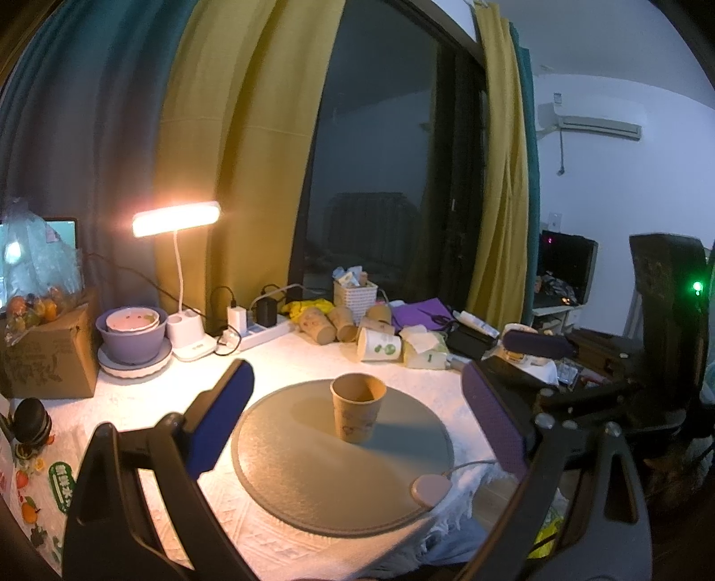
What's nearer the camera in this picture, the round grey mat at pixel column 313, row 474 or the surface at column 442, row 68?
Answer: the round grey mat at pixel column 313, row 474
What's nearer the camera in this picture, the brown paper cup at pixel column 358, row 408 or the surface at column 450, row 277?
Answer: the brown paper cup at pixel column 358, row 408
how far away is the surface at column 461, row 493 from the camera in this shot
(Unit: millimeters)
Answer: 252 millimeters
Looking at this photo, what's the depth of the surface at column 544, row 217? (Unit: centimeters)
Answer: 172.0 centimeters
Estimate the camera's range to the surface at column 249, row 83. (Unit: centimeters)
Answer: 45.8 centimeters
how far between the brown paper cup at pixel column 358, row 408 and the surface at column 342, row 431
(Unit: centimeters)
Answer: 5.9 centimeters
